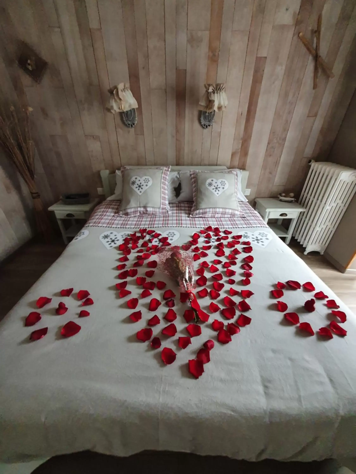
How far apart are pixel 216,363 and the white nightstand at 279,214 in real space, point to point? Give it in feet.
6.3

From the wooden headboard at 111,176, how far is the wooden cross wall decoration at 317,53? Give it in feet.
7.1

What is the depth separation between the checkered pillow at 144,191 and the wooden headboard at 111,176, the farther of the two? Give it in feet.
1.2

